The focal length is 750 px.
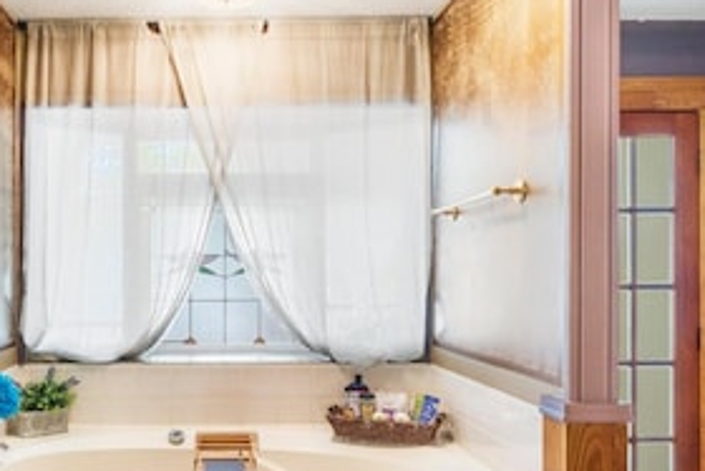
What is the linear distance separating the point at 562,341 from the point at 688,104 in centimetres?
187

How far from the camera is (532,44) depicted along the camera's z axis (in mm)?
2236

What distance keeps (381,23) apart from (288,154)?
637 mm

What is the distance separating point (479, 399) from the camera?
8.46 feet

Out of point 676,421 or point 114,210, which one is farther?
point 676,421

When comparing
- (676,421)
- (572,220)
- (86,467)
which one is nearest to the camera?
(572,220)

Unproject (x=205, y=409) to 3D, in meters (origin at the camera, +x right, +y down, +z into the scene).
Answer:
(-0.60, 0.71, 2.95)

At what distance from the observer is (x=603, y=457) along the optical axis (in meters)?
1.95

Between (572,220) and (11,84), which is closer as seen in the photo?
(572,220)

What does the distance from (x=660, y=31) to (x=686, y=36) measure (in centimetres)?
12

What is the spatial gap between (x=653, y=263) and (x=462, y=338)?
1126 mm

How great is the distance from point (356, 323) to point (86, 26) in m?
1.60

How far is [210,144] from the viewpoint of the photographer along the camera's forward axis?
2961mm

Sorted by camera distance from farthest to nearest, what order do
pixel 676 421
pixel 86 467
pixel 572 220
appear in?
pixel 676 421 → pixel 86 467 → pixel 572 220

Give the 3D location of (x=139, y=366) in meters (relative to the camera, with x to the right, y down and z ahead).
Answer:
(-0.87, 0.53, 2.92)

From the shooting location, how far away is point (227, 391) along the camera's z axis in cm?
297

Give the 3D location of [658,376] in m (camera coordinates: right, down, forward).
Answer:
(1.27, 0.61, 3.44)

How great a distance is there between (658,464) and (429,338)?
119 centimetres

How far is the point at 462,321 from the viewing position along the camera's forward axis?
280 centimetres

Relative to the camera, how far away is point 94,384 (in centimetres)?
288

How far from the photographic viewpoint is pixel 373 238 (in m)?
3.04

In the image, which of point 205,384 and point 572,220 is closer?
point 572,220

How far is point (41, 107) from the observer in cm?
286
